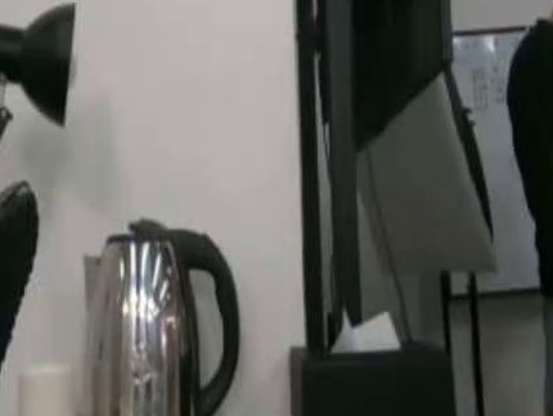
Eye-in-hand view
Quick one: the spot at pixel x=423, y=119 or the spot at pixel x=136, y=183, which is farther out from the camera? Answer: The spot at pixel x=423, y=119
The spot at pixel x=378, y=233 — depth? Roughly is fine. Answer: Roughly 224 cm
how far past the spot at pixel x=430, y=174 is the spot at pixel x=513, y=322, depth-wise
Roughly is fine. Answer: Roughly 77 cm
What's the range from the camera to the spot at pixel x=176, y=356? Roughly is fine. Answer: Roughly 84 cm
